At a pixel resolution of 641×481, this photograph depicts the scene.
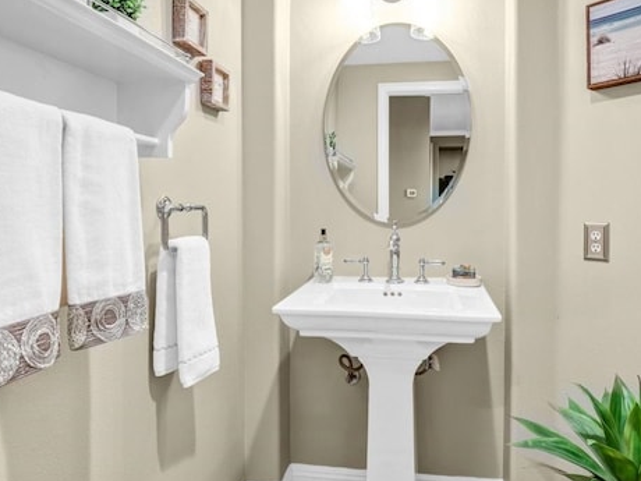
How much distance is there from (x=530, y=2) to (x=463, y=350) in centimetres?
141

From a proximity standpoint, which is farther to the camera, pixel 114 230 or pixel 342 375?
pixel 342 375

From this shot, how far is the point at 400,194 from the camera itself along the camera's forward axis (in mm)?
2056

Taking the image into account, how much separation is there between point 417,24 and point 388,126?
447 millimetres

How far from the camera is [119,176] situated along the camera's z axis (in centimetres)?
94

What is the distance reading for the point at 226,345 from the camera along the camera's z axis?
6.13 feet

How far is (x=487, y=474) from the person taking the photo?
6.63ft

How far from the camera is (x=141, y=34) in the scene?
104 centimetres

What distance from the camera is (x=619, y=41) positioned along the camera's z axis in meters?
1.47

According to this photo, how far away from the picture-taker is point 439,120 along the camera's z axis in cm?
199

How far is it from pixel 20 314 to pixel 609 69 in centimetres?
173

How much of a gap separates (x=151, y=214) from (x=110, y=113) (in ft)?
1.01

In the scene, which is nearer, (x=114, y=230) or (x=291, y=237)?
(x=114, y=230)

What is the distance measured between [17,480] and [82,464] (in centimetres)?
17

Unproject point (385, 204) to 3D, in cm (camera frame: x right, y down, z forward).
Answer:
(28, -16, 208)

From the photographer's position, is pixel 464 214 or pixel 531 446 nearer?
pixel 531 446

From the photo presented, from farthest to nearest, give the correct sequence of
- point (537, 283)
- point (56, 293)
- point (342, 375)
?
point (342, 375) → point (537, 283) → point (56, 293)

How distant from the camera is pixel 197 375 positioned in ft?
4.73

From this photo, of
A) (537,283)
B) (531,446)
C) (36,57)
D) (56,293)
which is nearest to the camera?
(56,293)

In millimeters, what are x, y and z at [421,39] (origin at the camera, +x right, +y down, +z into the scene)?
(431, -856, 1968)

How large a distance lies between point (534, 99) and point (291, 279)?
1248mm

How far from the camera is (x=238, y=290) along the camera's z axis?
1990 mm

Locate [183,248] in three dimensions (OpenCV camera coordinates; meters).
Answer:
(-0.38, 0.02, 1.40)
